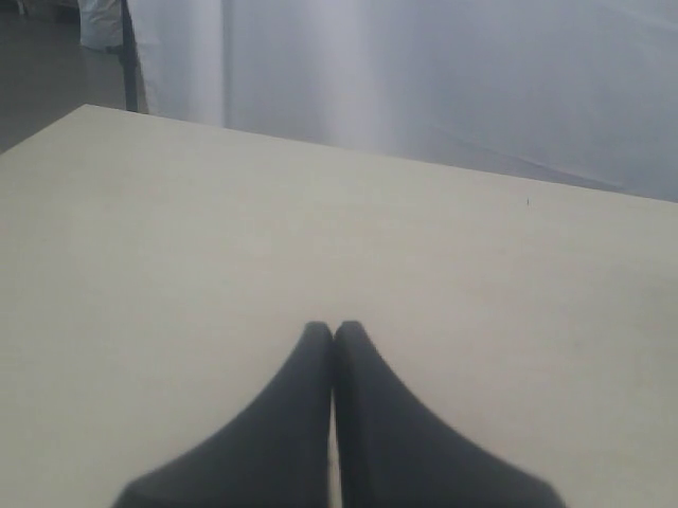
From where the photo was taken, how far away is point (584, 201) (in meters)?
0.688

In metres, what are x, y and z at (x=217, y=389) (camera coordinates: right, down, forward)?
(-0.076, 0.101, 0.332)

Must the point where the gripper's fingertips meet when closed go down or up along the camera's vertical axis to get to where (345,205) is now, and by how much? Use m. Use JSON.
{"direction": "up", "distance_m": 0.060}

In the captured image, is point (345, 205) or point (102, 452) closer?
point (102, 452)

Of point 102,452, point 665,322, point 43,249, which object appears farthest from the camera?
point 665,322

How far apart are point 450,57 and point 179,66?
45.8cm

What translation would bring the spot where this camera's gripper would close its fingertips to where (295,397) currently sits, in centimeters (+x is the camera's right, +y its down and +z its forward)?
(-0.8, -0.6, -3.8)

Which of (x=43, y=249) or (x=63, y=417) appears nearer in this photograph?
(x=63, y=417)

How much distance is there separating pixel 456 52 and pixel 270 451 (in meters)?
0.926

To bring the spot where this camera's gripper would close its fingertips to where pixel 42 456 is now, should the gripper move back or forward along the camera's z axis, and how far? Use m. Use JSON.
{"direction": "forward", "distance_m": 0.158}

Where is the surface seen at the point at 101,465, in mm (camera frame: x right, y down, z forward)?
(-125, 124, 279)

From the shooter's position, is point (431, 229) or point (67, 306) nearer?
point (67, 306)

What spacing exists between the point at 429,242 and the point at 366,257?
82mm

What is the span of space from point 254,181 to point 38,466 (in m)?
0.368

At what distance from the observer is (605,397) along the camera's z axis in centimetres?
38.1

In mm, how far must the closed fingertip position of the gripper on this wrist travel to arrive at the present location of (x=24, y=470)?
239

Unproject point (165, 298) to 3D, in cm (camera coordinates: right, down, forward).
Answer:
(-13.0, 5.2, 39.6)

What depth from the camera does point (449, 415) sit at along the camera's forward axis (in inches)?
13.55

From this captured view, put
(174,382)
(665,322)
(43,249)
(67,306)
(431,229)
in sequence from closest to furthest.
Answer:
(174,382) → (67,306) → (43,249) → (665,322) → (431,229)

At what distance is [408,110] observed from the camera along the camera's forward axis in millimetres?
946

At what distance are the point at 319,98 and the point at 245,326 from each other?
1.987 feet

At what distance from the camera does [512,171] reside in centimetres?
103.2

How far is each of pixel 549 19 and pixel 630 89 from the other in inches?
7.89

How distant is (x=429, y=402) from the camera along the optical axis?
1.149ft

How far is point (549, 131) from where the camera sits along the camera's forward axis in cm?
98.6

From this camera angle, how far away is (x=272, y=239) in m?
0.491

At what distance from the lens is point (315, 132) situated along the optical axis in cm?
94.1
